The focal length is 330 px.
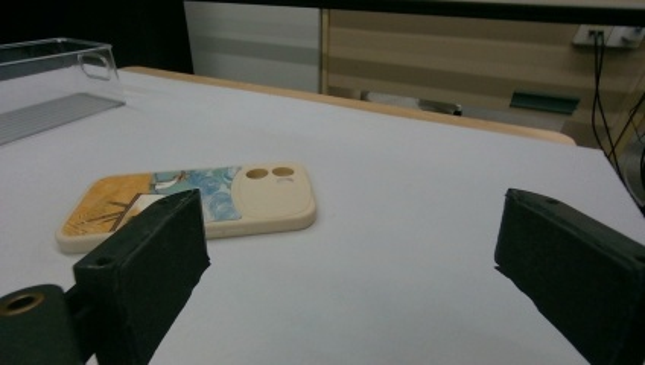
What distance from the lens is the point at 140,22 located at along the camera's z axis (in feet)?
4.532

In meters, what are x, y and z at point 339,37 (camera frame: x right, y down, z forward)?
(0.080, -0.635, 1.445)

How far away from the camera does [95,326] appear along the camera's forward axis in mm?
60

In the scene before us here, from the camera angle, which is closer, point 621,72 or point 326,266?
point 326,266

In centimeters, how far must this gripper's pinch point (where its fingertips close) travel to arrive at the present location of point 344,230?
12.3

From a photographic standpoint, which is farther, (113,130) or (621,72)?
(621,72)

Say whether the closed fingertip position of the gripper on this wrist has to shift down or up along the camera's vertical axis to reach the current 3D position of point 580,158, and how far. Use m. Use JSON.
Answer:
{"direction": "up", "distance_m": 0.030}

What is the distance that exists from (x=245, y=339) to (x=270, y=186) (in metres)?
0.122

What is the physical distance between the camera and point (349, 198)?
0.872ft

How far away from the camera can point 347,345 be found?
0.159 meters

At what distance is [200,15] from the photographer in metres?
1.617

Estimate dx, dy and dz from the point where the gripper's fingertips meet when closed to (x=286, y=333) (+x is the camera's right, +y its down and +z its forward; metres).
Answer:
(-0.026, 0.069, 0.052)

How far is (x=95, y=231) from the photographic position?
8.20 inches

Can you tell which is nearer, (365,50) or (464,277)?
(464,277)

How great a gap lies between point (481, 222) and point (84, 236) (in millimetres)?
268

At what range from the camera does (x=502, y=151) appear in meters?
0.338

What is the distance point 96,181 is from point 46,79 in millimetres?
192

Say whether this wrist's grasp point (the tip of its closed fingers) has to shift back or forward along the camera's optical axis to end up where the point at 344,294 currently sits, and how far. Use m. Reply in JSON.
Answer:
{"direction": "forward", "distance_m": 0.074}

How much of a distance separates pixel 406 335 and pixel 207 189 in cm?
17.0

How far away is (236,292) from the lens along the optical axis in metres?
0.185

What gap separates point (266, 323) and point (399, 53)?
140.7 centimetres

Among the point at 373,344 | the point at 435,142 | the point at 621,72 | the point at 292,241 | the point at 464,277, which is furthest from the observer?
the point at 621,72

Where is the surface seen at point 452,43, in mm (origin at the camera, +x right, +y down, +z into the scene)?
(512, -544, 1286)

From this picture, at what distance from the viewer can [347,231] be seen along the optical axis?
0.759ft

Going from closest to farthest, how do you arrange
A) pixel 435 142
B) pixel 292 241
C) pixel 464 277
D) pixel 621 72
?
1. pixel 464 277
2. pixel 292 241
3. pixel 435 142
4. pixel 621 72

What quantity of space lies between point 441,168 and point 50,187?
336 mm

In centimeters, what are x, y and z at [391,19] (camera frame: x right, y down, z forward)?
(28.2, -65.8, 132.6)
